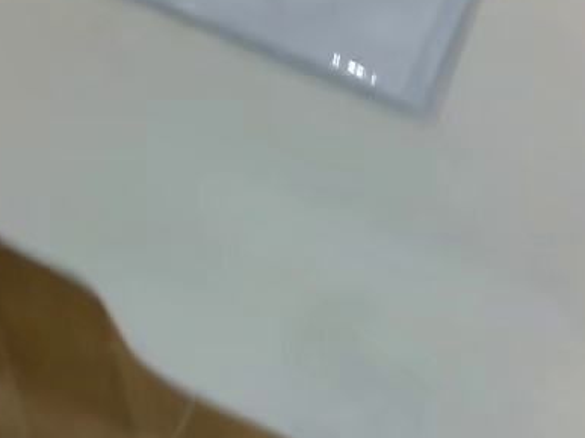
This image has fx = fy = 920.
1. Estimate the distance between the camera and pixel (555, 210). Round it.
47 centimetres
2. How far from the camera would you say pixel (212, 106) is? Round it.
48 centimetres
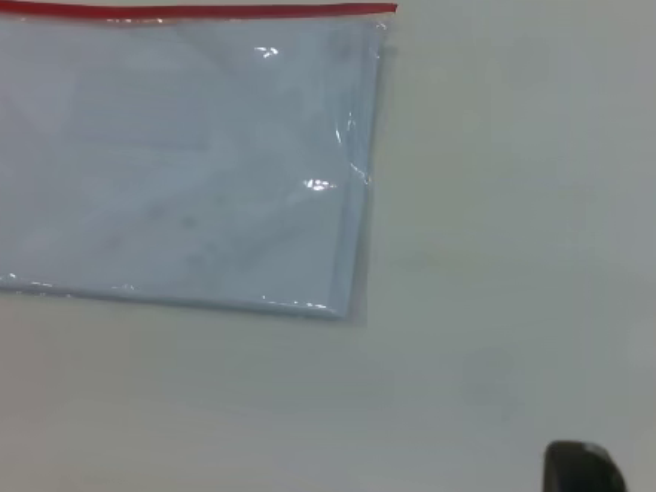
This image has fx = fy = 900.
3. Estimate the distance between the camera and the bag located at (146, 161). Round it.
59 centimetres
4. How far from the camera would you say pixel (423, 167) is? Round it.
59 centimetres
